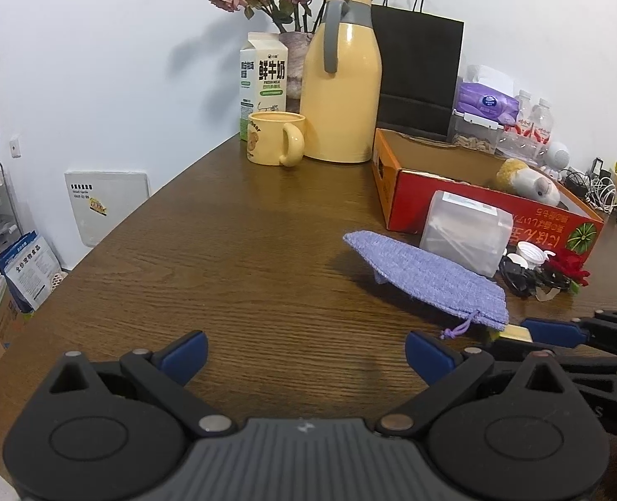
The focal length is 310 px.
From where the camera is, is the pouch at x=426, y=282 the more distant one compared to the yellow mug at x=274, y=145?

no

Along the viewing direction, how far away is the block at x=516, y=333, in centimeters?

18.5

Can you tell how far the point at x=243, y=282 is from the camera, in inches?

9.9

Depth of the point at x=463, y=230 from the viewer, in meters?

0.262

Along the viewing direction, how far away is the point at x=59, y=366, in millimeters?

67

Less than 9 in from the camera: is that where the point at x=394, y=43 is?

no

